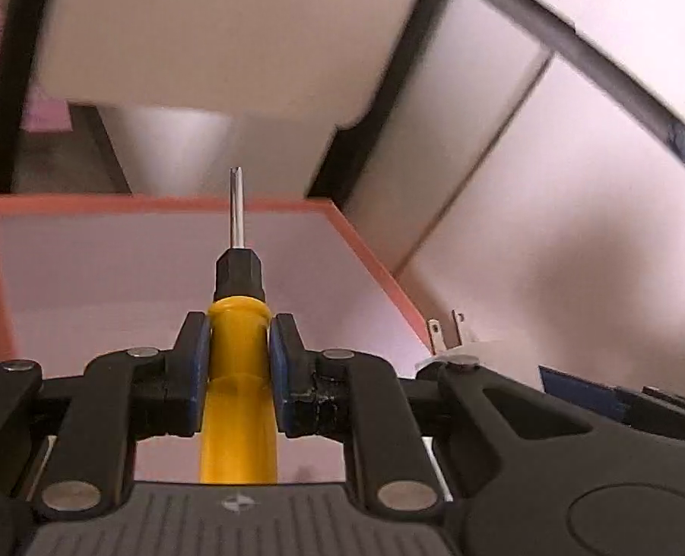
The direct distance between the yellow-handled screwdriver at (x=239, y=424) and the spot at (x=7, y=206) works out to 0.27 m.
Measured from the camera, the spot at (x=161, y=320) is 0.47 m away.
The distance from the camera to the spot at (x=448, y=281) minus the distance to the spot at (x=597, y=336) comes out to 0.09 m.
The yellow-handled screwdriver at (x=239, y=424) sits 0.13 m from the camera.
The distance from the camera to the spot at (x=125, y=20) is 0.30 m.
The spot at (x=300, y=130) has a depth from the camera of 0.61 m.
